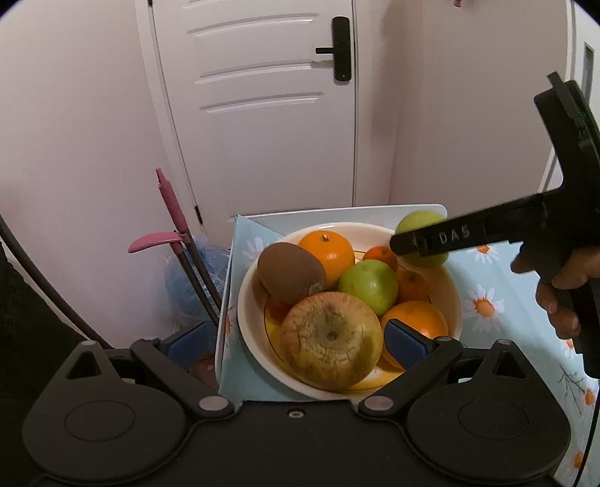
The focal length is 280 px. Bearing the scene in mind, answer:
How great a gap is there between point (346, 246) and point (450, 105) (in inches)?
27.74

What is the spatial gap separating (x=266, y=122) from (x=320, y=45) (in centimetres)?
39.0

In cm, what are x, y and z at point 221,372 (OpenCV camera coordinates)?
(-5.7, 8.5, 19.3)

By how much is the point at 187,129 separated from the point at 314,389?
1157 millimetres

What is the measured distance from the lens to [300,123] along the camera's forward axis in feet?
3.442

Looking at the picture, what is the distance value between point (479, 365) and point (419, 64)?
1.037 meters

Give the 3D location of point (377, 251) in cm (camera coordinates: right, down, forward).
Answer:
(8.1, -0.9, 27.3)

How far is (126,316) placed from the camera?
73.4 centimetres

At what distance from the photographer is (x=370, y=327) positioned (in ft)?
0.593

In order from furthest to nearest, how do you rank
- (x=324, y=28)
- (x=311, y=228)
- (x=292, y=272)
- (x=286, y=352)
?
(x=324, y=28)
(x=311, y=228)
(x=292, y=272)
(x=286, y=352)

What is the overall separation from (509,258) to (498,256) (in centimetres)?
2.0

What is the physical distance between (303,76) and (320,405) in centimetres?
112.9

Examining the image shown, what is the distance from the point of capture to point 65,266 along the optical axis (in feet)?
1.597

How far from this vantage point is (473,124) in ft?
1.840

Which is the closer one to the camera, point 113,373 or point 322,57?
point 113,373

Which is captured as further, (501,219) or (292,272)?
(292,272)

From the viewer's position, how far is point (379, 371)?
211 mm

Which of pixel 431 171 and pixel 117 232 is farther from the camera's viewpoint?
pixel 431 171

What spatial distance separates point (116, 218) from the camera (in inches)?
28.24

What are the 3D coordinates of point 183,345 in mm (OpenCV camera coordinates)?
(-51, 38, 114)

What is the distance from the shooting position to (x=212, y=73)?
34.28 inches

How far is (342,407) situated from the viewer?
0.061 m

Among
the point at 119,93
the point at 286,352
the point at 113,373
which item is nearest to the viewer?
the point at 113,373
